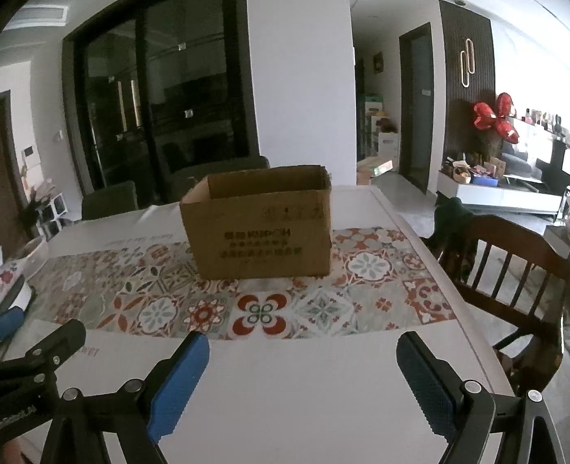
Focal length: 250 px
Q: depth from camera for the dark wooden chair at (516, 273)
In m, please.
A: about 1.284 m
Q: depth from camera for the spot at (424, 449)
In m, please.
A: about 0.147 m
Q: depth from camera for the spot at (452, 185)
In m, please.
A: about 1.920 m
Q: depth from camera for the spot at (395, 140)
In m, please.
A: about 3.196 m
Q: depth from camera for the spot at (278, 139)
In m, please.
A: about 1.448 m
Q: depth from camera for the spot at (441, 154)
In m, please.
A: about 2.128 m
